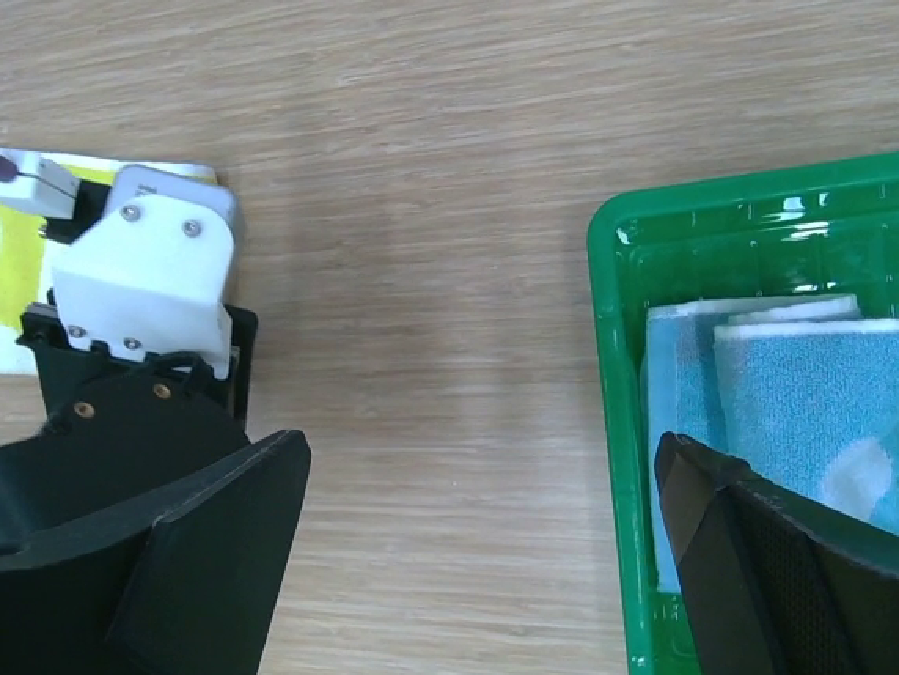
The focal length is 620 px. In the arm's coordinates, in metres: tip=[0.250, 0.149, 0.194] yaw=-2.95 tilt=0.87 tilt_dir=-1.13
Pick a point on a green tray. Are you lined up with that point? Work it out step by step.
Green tray: pixel (890, 228)
Where the gripper would land, going straight down: (577, 398)
Error right in the image ~ 0.144 m
Error up in the image ~ 0.084 m
Image right, in the arm's axes = (cos(yaw), sin(yaw)) = (cos(-2.95), sin(-2.95)) = (-0.982, -0.190)
Image up, in the arm's axes = (-sin(yaw), cos(yaw)) = (0.190, -0.982)
Move = error right * image right + error up * image up = 0.144 * (-0.982, -0.190) + 0.084 * (0.190, -0.982) = (-0.125, -0.110) m
Target = tip + move = (0.250, 0.149) + (-0.125, -0.110) = (0.125, 0.039) m
Length of the move = sqrt((-0.125)**2 + (-0.110)**2) = 0.167 m
Lined up (within 0.02 m)? 0.167 >= 0.02, so no
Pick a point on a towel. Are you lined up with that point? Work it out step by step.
Towel: pixel (18, 255)
Where the gripper would land, going straight down: (577, 398)
Error right in the image ~ -0.353 m
Error up in the image ~ 0.083 m
Image right, in the arm's axes = (cos(yaw), sin(yaw)) = (cos(-2.95), sin(-2.95)) = (-0.982, -0.190)
Image up, in the arm's axes = (-sin(yaw), cos(yaw)) = (0.190, -0.982)
Move = error right * image right + error up * image up = -0.353 * (-0.982, -0.190) + 0.083 * (0.190, -0.982) = (0.362, -0.014) m
Target = tip + move = (0.250, 0.149) + (0.362, -0.014) = (0.612, 0.135) m
Length of the move = sqrt(0.362**2 + (-0.014)**2) = 0.362 m
Lined up (within 0.02 m)? 0.362 >= 0.02, so no
